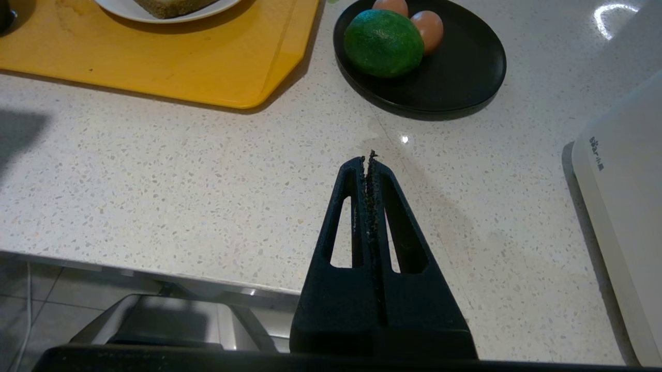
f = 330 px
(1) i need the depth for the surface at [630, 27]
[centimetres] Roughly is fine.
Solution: 43 centimetres
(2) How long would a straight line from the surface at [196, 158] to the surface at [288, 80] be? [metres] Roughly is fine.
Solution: 0.12 metres
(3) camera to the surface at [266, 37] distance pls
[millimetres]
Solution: 366 millimetres
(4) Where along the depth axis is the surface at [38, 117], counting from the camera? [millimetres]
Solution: 302 millimetres
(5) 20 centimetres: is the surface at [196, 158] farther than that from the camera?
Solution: yes
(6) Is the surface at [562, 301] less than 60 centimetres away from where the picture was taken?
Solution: yes
